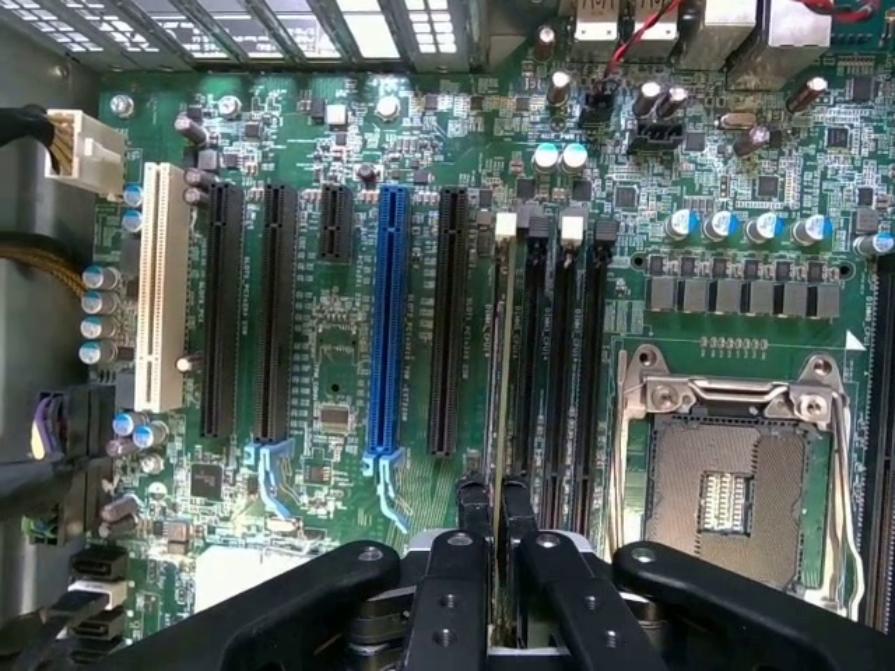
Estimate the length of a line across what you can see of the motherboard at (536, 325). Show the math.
True span ≈ 26.9 cm
Endpoints: (99, 338), (875, 315)
Span in pixels = √((875 - 99)² + (338 - 315)²) = 776 px
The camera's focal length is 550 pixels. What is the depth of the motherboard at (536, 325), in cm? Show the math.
Depth = focal length × true span / span in pixels = 550 × 26.9 / 776 = 19.1 cm
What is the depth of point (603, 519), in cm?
18.6
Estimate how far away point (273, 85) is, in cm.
19.7
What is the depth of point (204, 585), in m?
0.19
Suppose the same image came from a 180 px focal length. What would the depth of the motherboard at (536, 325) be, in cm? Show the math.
Depth = focal length × true span / span in pixels = 180 × 26.9 / 776 = 6.2 cm
